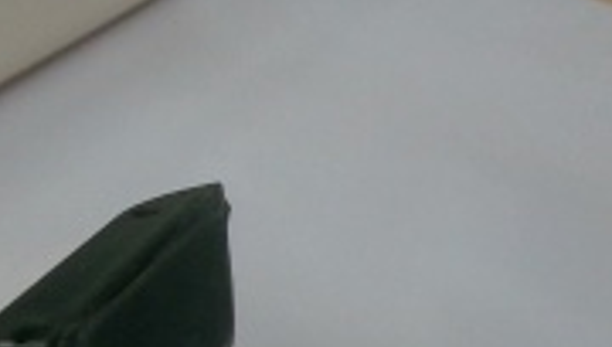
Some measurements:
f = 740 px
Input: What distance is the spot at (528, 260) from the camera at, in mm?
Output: about 270 mm
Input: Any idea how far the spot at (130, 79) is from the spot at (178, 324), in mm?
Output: about 306 mm
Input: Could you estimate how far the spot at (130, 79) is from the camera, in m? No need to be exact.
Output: about 0.38 m
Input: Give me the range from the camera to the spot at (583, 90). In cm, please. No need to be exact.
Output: about 34 cm
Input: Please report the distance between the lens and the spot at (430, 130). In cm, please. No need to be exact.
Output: about 33 cm
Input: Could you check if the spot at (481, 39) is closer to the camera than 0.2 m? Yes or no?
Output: no
